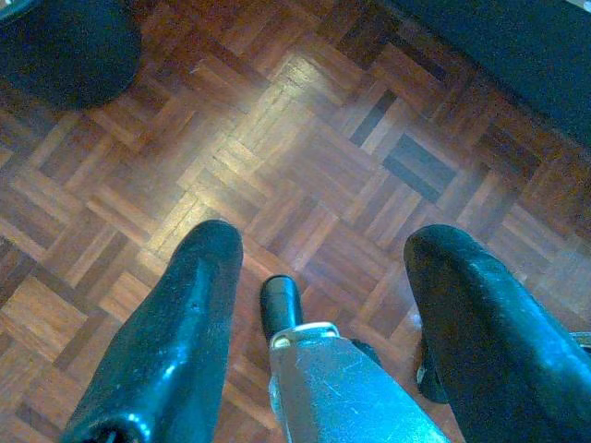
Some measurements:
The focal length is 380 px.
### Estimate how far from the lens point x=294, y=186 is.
680 mm.

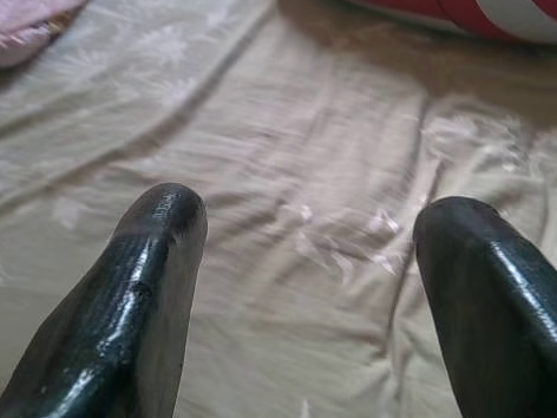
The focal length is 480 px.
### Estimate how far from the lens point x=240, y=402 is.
375 mm.

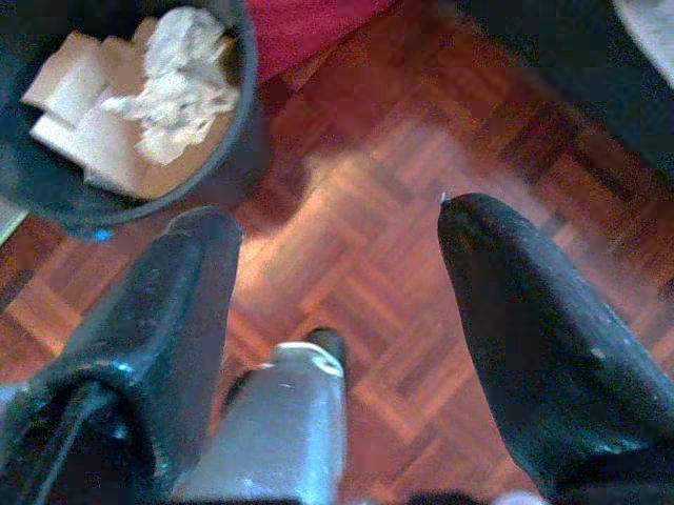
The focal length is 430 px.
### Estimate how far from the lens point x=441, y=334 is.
644 mm.

